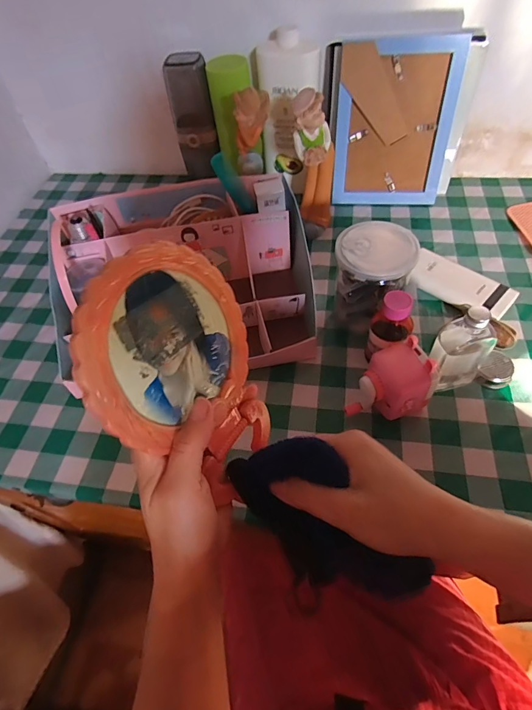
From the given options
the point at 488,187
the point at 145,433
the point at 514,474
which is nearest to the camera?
the point at 145,433

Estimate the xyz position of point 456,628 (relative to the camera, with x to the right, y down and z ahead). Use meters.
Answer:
(0.237, 0.340, 0.487)

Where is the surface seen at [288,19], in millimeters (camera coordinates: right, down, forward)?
(31, -462, 538)

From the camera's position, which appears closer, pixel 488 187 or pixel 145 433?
pixel 145 433

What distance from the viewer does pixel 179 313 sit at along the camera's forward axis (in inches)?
10.11

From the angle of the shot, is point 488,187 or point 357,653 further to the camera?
point 488,187

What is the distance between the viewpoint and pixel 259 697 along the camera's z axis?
1.524 feet

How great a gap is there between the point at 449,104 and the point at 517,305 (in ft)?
0.976

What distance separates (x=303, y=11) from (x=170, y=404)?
23.05 inches

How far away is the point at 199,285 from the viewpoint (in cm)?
27.0

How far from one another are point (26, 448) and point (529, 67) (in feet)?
2.666

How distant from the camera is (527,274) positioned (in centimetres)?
53.4

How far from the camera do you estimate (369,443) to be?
0.866 ft

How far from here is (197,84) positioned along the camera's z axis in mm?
576

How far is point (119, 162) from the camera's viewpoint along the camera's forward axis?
2.487 ft

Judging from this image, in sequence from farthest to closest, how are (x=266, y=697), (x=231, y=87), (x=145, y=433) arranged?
(x=231, y=87) > (x=266, y=697) > (x=145, y=433)

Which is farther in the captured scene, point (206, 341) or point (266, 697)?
point (266, 697)

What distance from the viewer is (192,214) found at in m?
0.522

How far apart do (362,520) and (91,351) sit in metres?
0.185

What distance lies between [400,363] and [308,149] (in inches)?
12.31

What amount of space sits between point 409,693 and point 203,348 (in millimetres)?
475

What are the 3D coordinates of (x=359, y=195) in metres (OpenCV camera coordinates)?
(0.154, -0.262, 0.643)

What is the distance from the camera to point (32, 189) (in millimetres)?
744
